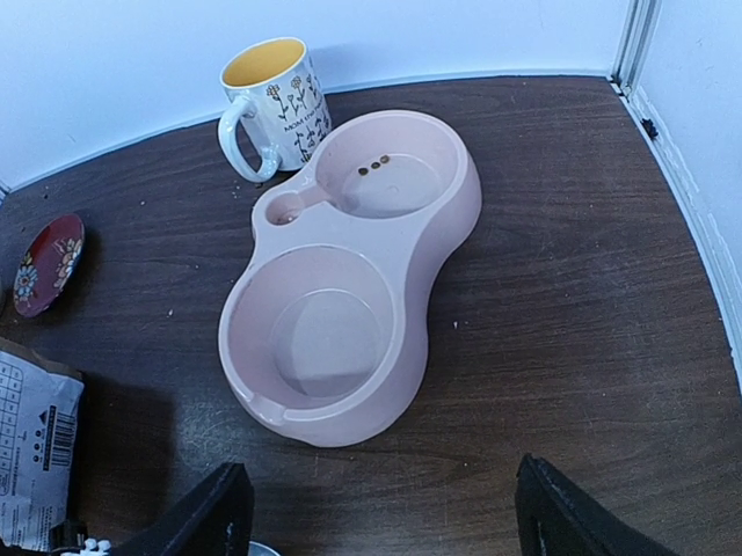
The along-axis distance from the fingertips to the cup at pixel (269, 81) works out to 0.276 m.
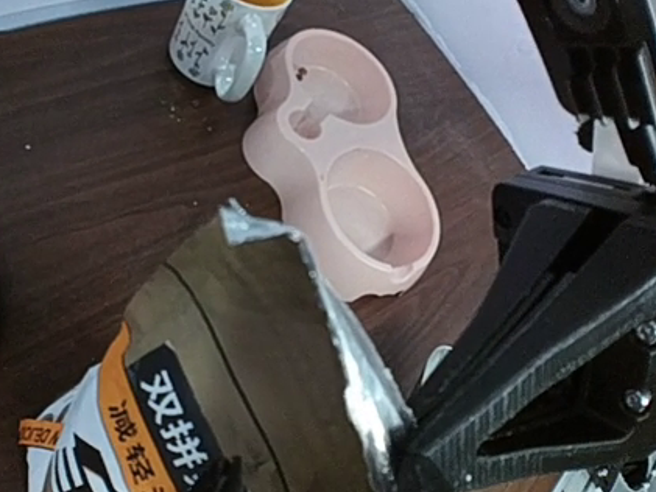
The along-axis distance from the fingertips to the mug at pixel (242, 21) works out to 0.392 m.
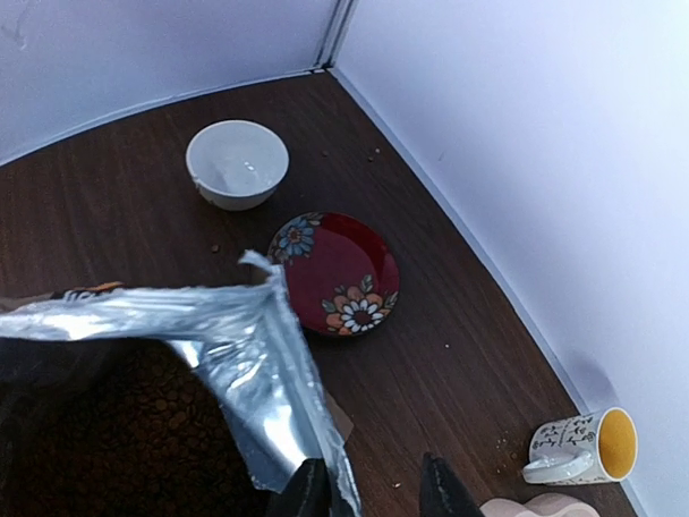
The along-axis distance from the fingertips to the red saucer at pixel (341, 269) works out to 0.351 m.
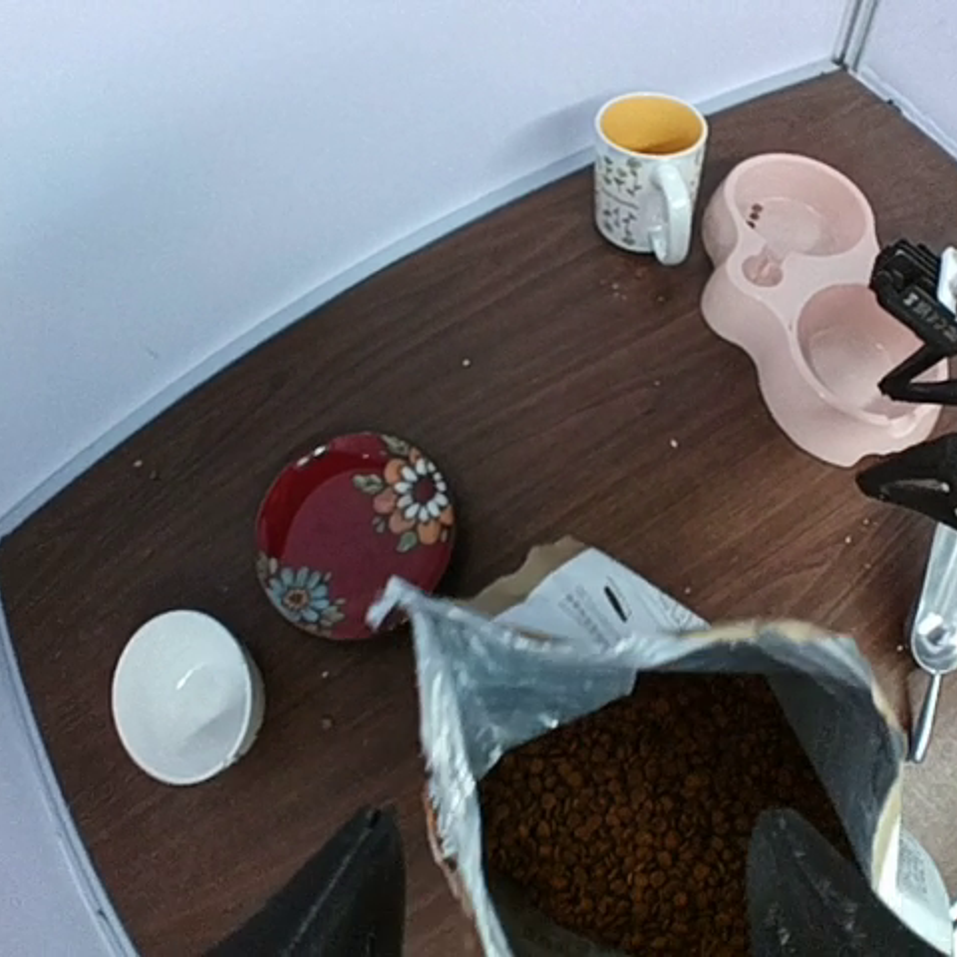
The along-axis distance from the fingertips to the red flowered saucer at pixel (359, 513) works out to 0.372 m.
